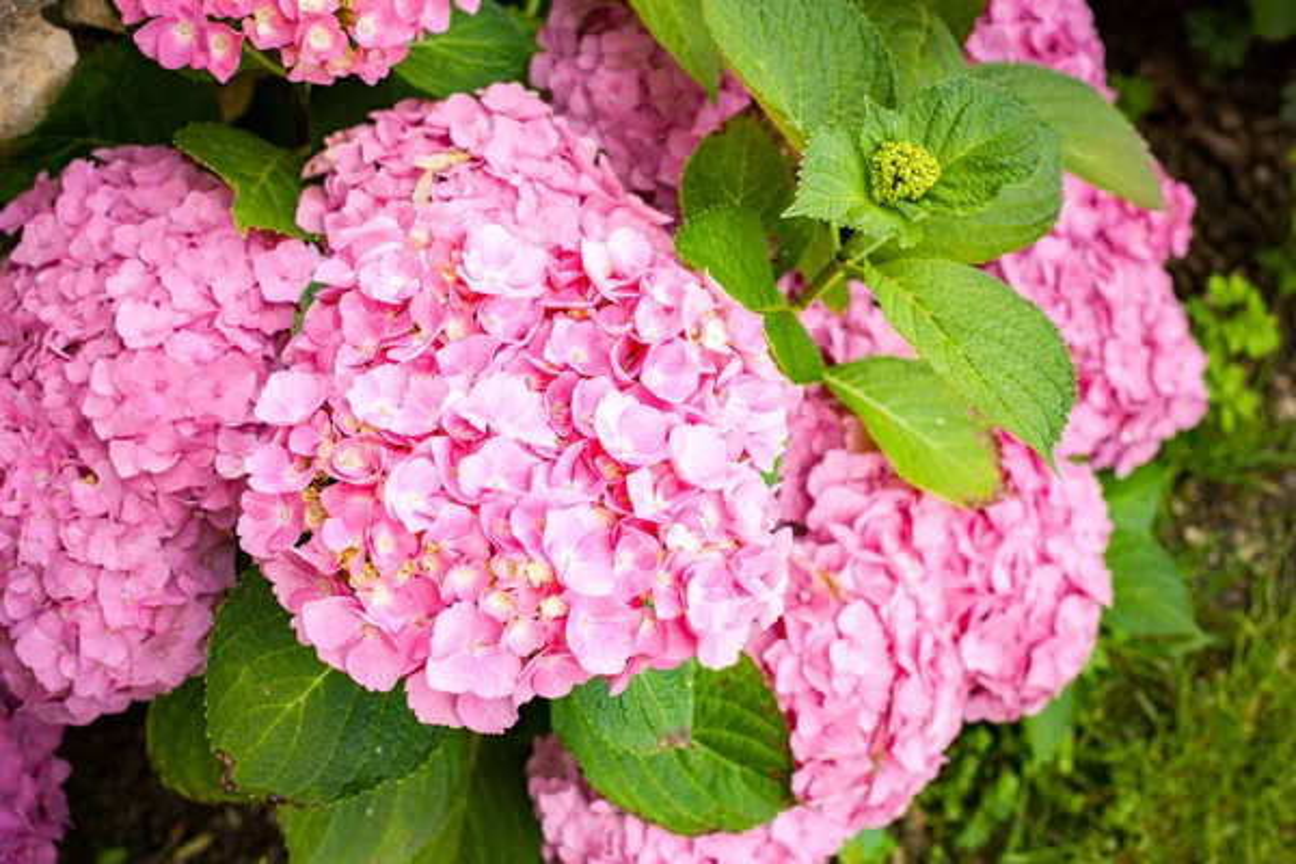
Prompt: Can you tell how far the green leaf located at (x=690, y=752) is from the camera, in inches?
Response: Estimated at 25.9 inches.

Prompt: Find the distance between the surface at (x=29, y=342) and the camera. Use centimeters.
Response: Around 62.3 centimeters.

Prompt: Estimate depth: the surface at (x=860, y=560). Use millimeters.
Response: I'd estimate 672 millimeters.

